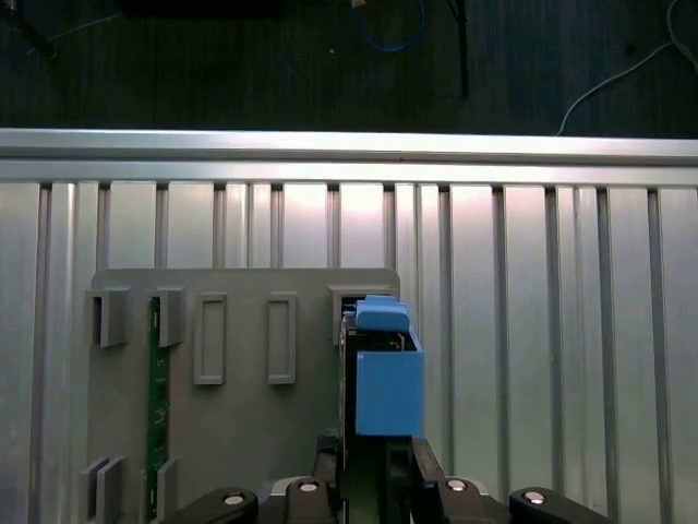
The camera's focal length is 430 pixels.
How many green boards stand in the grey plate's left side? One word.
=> one
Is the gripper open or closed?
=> mostly closed
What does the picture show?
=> A robot gripper with a blue block-like part at its tip is over a grey slotted plate on a ridged metal surface, with a dark floor and some cables beyond.
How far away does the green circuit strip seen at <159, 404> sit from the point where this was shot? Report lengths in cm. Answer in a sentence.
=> The estimated depth of the green circuit strip seen at <159, 404> from the camera is 27.2 cm.
